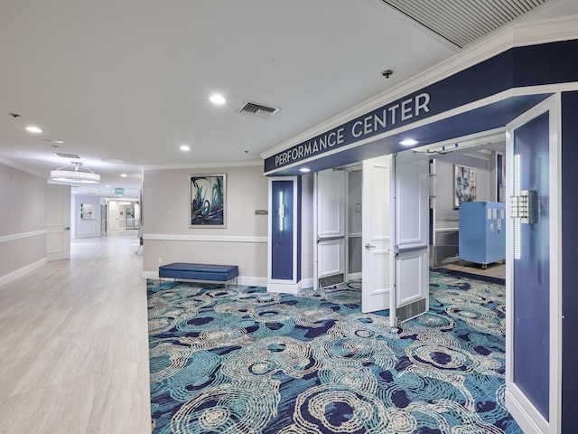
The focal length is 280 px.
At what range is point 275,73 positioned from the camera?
225 cm

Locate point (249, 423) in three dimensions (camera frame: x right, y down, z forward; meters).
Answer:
(-0.27, 1.44, 1.99)

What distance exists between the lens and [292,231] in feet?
17.5

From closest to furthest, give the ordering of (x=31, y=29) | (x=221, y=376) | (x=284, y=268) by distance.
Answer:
(x=31, y=29)
(x=221, y=376)
(x=284, y=268)

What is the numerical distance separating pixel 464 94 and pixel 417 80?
0.42 metres

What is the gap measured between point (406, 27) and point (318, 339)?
305cm

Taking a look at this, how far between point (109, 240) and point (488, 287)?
1554 cm

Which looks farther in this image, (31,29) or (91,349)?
(91,349)

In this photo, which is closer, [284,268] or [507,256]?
[507,256]

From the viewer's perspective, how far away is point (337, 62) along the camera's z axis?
2078 millimetres

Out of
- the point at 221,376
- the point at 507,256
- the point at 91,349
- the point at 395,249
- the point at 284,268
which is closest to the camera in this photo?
the point at 507,256

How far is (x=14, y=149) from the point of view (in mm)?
4879

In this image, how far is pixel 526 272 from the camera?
75.3 inches

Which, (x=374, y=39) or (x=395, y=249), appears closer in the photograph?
(x=374, y=39)

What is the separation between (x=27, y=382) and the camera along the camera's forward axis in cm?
248

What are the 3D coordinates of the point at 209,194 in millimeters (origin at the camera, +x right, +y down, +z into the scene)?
(-1733, -485, 6242)

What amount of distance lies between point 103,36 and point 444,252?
814 centimetres

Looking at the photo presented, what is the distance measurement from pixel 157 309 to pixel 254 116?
330cm

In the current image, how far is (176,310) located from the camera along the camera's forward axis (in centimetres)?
439

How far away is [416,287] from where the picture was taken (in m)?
4.11

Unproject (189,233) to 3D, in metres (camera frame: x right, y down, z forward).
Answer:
(-2.24, 0.38, 6.40)

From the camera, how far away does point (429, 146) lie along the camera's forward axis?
177 inches

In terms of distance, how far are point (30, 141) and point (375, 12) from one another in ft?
17.0
